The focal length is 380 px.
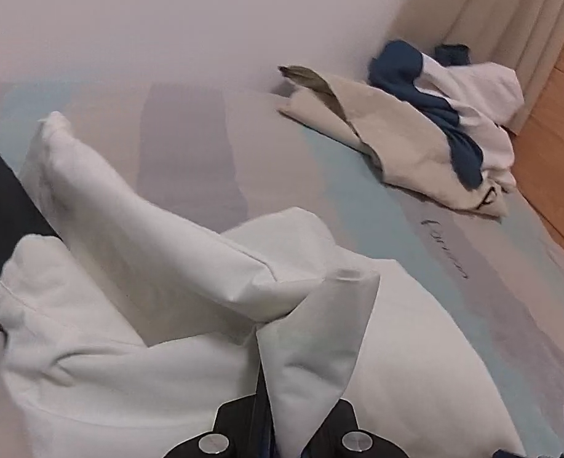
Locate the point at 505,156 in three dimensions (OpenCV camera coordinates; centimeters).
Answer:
(51.2, -18.4, 75.3)

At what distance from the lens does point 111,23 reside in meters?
0.615

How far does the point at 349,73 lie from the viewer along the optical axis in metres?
0.827

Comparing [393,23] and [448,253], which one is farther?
[393,23]

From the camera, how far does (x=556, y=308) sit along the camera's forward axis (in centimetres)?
53.7

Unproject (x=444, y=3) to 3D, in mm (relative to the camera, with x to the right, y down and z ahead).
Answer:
(372, -546, 715)

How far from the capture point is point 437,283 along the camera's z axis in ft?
1.624

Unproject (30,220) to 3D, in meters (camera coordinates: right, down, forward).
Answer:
(-0.132, -0.009, 0.167)

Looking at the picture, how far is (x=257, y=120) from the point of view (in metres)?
0.670

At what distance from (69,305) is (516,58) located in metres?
1.093

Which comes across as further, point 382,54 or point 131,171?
point 382,54

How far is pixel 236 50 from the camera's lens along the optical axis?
28.84 inches

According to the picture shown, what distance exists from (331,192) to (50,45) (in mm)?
630

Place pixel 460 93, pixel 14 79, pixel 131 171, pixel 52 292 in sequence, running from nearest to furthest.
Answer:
pixel 52 292
pixel 131 171
pixel 14 79
pixel 460 93

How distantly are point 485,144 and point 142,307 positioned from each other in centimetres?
77.5

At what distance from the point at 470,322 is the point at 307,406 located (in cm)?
43.9

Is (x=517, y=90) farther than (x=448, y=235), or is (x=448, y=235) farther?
(x=517, y=90)

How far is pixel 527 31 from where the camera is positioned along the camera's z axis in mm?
740

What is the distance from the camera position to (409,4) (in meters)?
0.722

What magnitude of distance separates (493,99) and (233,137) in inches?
24.82

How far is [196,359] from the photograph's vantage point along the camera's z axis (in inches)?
5.45

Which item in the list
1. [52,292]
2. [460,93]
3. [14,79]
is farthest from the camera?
[460,93]

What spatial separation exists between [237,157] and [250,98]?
0.222 metres
